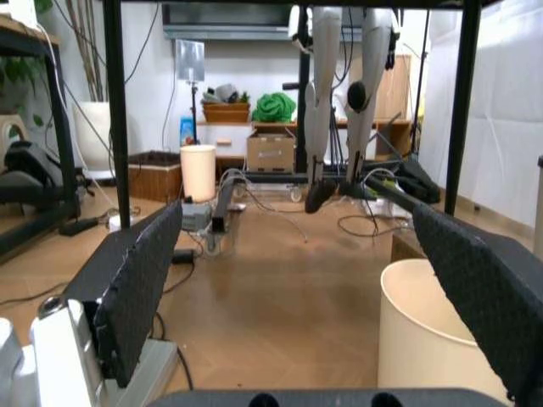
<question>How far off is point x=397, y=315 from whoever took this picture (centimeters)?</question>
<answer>about 43.9 centimeters</answer>
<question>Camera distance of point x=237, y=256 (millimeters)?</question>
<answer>about 1217 millimeters</answer>
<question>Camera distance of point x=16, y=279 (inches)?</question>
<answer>about 40.7 inches</answer>
